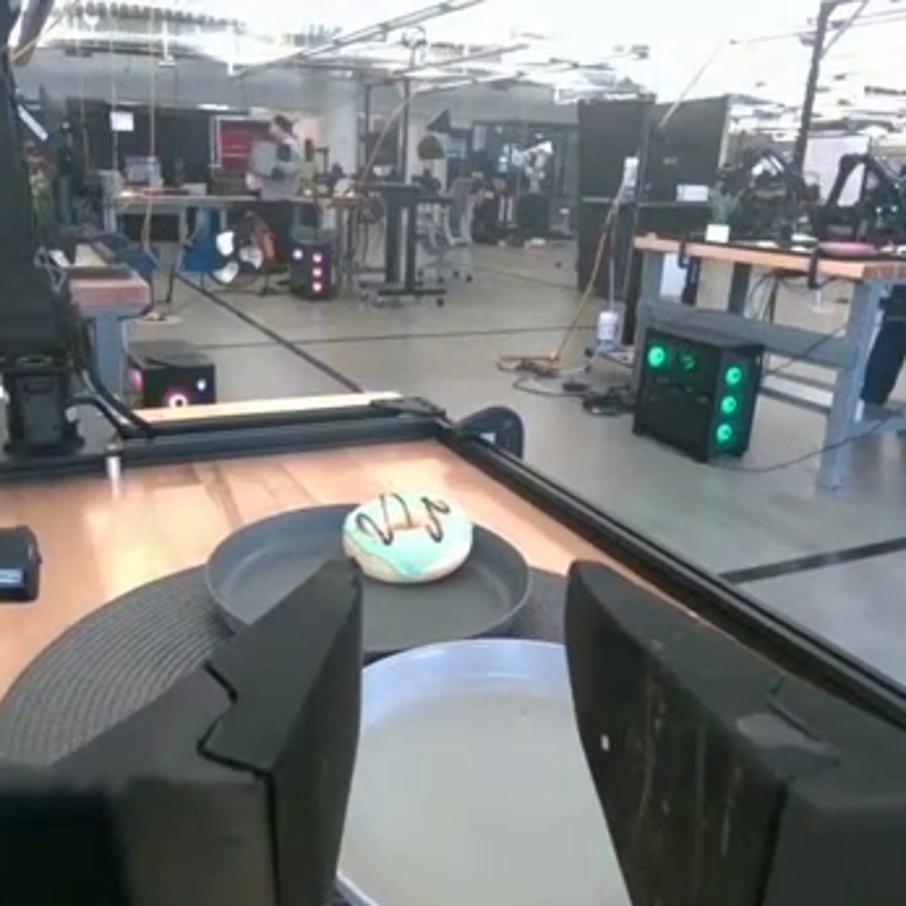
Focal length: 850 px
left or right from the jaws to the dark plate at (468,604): right
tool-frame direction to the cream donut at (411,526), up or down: down
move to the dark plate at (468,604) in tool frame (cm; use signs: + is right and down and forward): [4, 20, 35]
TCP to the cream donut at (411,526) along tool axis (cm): 39
